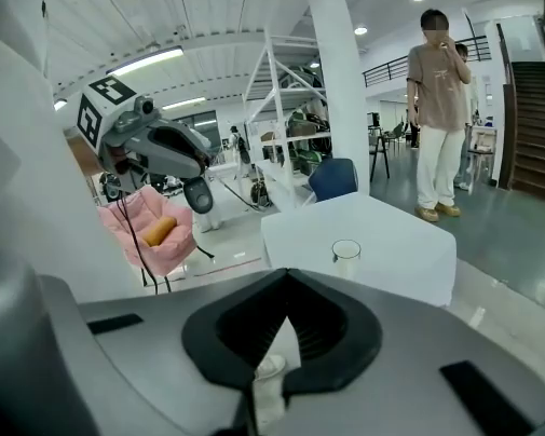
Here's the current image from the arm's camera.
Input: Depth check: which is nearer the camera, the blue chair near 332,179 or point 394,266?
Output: Point 394,266.
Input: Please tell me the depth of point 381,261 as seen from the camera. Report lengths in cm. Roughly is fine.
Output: 45 centimetres from the camera.
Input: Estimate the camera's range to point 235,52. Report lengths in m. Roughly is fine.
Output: 2.34 metres from the camera.
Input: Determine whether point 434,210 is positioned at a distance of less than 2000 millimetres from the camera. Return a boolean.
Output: true
